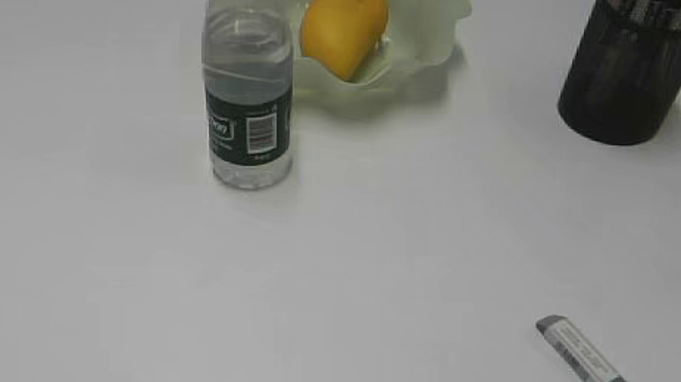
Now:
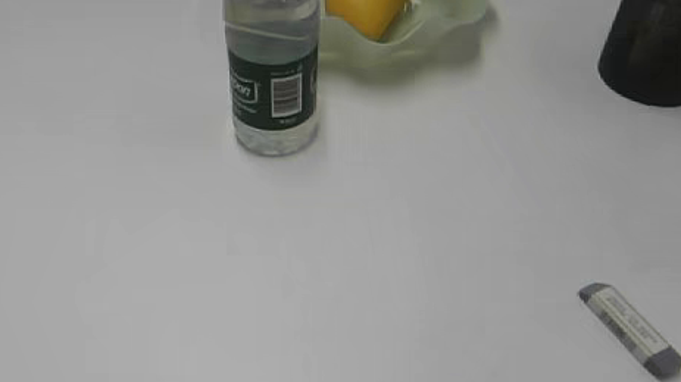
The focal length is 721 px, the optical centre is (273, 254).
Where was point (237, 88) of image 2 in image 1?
[214, 126]
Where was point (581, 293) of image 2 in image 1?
[539, 324]
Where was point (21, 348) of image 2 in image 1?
[2, 377]
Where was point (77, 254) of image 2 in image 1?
[57, 284]
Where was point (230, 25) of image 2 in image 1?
[207, 67]
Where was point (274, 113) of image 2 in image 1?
[249, 150]
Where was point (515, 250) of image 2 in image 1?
[477, 282]
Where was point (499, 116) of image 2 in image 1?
[464, 152]
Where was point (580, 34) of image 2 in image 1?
[541, 73]
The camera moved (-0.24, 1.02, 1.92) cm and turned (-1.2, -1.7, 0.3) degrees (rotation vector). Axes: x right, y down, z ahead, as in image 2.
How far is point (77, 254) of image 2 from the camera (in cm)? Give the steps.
Match in image 1: (57, 284)
Lens distortion: small
Without the rotation = (57, 284) rotated by (1.2, 1.7, -0.3) degrees = (80, 270)
Shift in y = 270 - 254 = 16 px
Pixels from centre = 270 - 254 = 16 px
Depth = (focal length × move down - pixels from centre × move ahead) / shift = (721 × 1.02 - 16 × 1.92) / 16 = (735.42 - 30.72) / 16 = 704.7 / 16 = 44.0 cm
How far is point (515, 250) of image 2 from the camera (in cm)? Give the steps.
Match in image 1: (477, 282)
Lens distortion: small
Without the rotation = (477, 282) rotated by (1.2, 1.7, -0.3) degrees = (500, 266)
Shift in y = 266 - 250 = 16 px
Pixels from centre = 266 - 254 = 12 px
Depth = (focal length × move down - pixels from centre × move ahead) / shift = (721 × 1.02 - 12 × 1.92) / 16 = (735.42 - 23.04) / 16 = 712.38 / 16 = 44.5 cm
